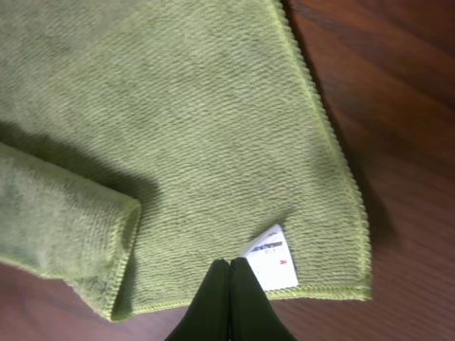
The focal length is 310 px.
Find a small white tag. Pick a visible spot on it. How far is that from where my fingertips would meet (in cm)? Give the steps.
Where the fingertips would meet: at (224, 282), depth ≈ 9.5 cm
Small white tag: at (267, 255), depth ≈ 14.5 cm
Forward = object depth - fingertip depth = 14.5 - 9.5 = 5.0 cm
Right of the fingertips ≈ 2.0 cm
Down from the fingertips ≈ 0.6 cm
Total distance = sqrt(forward^2 + right^2 + down^2) = sqrt(5.0^2 + 2.0^2 + 0.6^2) = 5.4 cm
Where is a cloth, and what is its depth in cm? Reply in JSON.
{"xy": [118, 108], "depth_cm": 14.9}
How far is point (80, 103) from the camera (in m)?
0.155
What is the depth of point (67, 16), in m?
0.141
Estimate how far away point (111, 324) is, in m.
0.209
